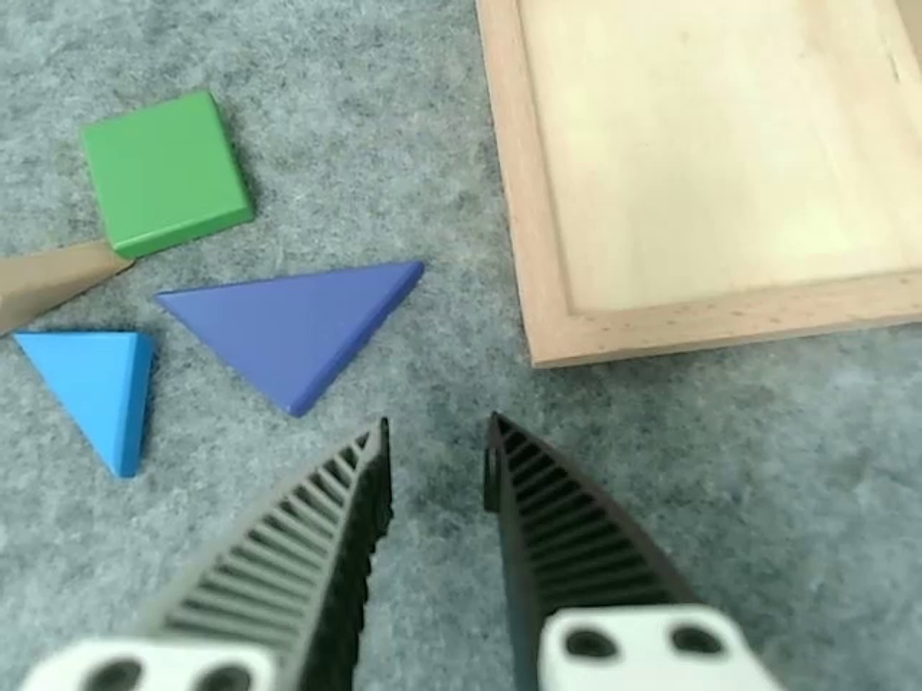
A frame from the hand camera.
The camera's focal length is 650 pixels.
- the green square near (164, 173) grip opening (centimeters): 3.6
